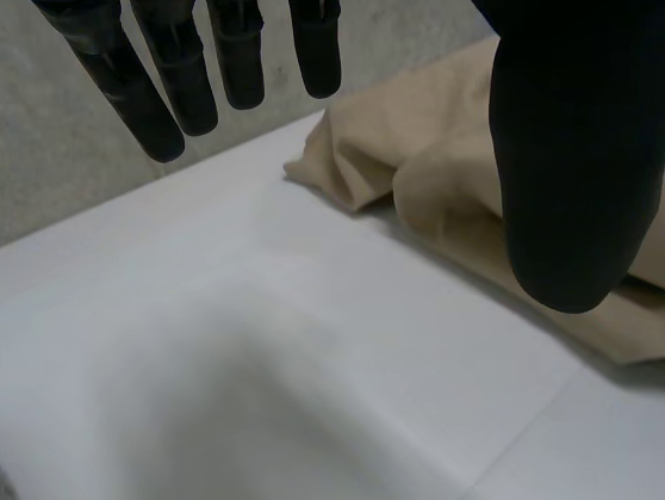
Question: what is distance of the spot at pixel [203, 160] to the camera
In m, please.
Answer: ~0.638 m.

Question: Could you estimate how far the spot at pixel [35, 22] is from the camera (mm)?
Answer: ~485 mm.

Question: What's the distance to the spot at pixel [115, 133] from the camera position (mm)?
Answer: ~565 mm.

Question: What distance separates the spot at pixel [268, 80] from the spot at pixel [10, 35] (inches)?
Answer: ~12.3 in.

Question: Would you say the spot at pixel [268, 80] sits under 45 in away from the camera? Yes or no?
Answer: Yes.

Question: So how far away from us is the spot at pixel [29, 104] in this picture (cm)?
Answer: ~50.3 cm.

